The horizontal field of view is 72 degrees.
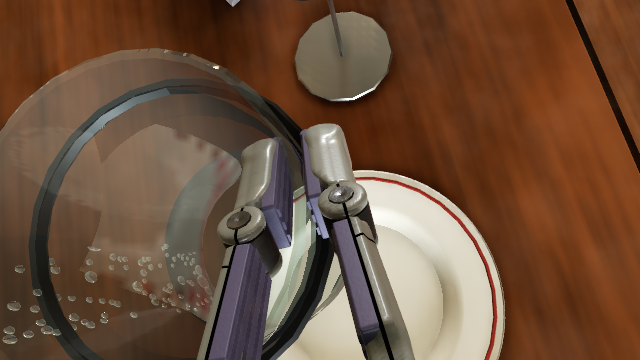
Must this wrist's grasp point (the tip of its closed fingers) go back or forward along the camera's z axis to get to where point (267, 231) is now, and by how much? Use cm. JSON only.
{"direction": "back", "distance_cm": 2.2}

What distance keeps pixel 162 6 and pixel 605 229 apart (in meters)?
0.419

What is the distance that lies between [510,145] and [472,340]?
146 millimetres

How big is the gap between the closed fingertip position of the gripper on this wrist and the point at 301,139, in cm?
1.5

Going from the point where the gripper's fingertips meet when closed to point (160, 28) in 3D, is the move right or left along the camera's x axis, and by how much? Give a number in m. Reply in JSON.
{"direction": "left", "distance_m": 0.143}

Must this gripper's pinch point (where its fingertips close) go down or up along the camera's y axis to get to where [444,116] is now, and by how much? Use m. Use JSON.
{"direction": "up", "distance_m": 0.051}

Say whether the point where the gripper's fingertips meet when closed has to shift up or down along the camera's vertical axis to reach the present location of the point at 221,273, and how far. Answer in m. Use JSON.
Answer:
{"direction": "down", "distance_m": 0.020}

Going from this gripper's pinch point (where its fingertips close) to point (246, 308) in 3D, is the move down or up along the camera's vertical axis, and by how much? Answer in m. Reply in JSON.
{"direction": "down", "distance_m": 0.025}

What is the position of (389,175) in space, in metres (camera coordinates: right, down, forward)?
(0.052, -0.003, 0.328)

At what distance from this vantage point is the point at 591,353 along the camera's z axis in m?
0.296

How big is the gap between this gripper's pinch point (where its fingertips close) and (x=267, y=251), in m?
0.028

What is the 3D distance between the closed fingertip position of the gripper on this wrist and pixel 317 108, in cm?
24.8

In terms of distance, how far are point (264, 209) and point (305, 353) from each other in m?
0.241

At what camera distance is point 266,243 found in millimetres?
107

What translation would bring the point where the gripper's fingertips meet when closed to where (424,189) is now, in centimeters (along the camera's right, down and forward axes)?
(8.3, 0.7, 19.2)

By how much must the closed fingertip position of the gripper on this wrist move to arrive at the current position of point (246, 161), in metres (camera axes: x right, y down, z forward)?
(-0.015, -0.006, 0.002)

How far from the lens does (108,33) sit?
423mm

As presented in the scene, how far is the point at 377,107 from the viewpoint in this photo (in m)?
0.361

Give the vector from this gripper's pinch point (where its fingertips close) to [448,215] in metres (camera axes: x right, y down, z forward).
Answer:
(0.098, 0.025, 0.186)

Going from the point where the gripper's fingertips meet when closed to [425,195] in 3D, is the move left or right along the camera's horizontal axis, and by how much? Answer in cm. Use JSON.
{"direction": "right", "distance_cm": 8.3}
